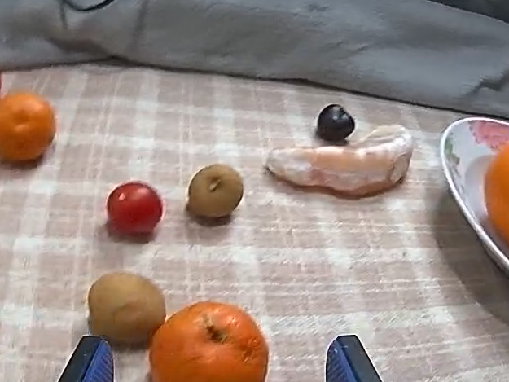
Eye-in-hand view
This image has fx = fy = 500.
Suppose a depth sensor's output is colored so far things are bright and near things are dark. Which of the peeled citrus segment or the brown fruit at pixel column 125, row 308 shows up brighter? the peeled citrus segment
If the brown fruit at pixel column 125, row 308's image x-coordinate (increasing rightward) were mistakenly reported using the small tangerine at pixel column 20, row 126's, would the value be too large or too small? too small
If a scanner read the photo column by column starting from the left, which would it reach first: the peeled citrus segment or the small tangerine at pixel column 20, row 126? the small tangerine
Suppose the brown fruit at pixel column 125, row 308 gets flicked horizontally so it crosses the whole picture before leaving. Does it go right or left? right
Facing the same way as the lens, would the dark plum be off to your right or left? right
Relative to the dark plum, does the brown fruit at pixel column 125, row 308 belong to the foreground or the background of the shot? the foreground
